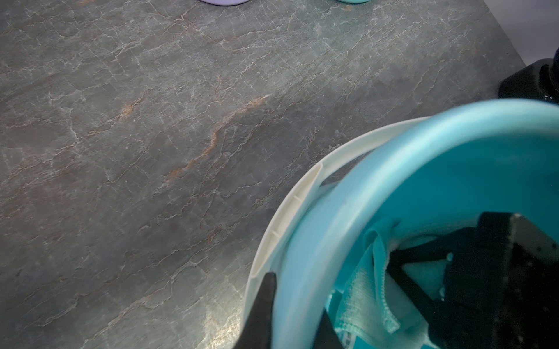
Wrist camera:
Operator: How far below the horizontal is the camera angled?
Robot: 76°
